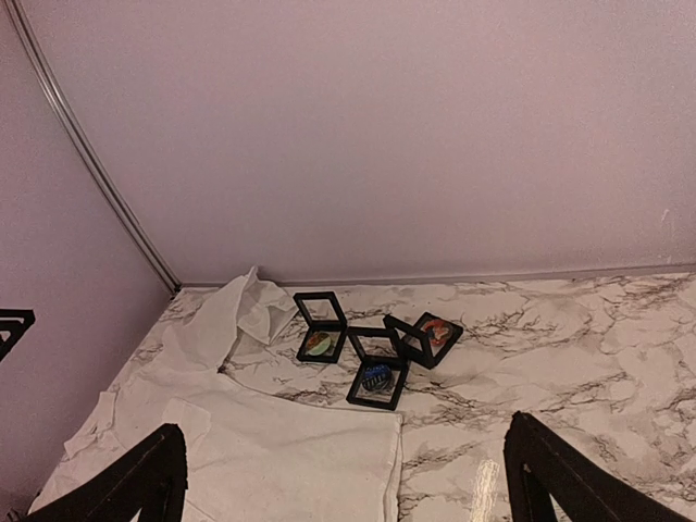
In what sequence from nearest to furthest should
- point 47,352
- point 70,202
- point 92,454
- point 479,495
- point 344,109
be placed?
point 479,495
point 344,109
point 92,454
point 47,352
point 70,202

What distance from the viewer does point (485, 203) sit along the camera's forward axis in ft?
1.690

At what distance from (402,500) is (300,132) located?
517 millimetres

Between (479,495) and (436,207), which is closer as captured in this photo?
(479,495)

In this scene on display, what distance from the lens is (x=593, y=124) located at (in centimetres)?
38.2

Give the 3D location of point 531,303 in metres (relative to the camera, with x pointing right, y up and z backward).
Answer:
(0.284, -0.068, -0.503)

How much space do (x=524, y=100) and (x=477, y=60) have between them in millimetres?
77

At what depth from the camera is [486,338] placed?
0.489 metres

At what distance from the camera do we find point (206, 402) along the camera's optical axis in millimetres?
559

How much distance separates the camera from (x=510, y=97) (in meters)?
0.407

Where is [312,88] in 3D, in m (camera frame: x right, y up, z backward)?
(-0.037, 0.240, -0.495)

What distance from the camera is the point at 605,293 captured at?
18.00 inches

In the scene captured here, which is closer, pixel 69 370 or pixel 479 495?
pixel 479 495

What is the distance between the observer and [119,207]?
32.26 inches

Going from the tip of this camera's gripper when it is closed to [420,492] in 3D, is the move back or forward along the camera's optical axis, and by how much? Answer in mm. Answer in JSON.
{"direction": "forward", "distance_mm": 262}

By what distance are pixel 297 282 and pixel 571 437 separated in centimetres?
57.9

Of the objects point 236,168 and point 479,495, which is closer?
point 479,495

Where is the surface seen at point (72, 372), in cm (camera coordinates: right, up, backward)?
(-60.5, -25.9, -67.5)

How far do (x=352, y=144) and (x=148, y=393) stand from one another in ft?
1.935

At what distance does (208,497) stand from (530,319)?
515mm

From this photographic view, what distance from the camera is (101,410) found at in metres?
0.635

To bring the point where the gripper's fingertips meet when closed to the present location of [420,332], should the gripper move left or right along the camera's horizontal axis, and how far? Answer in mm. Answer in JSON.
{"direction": "right", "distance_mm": 99}

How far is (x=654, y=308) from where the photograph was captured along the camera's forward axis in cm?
39.9

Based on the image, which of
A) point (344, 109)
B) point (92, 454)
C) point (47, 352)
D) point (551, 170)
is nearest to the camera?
point (551, 170)

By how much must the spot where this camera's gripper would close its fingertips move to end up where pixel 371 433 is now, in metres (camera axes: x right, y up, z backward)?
(0.039, -0.168, -0.341)

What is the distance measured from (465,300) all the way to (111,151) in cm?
80.0

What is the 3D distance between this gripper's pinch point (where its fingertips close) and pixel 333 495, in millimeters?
366
